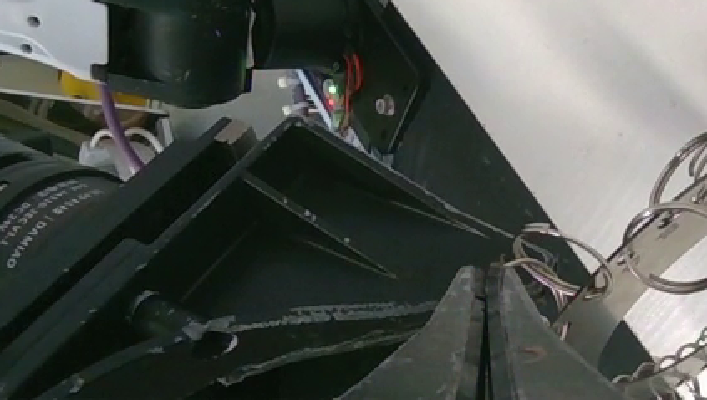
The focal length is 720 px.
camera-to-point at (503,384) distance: 3.3 inches
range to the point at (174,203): 7.7 inches
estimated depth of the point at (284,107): 22.9 inches
